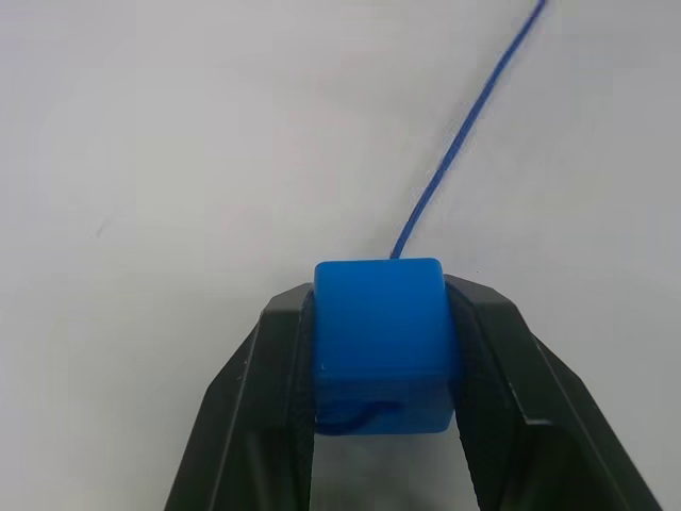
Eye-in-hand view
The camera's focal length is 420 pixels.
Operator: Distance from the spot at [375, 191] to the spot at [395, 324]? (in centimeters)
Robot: Approx. 5.9 centimeters
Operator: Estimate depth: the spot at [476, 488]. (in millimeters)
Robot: Approx. 73 millimeters
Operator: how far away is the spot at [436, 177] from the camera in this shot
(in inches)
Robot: Approx. 5.0 inches
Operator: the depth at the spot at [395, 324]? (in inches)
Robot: Approx. 3.2 inches
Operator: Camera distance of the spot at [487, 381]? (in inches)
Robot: Approx. 2.6 inches
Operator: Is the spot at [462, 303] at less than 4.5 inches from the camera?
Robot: Yes
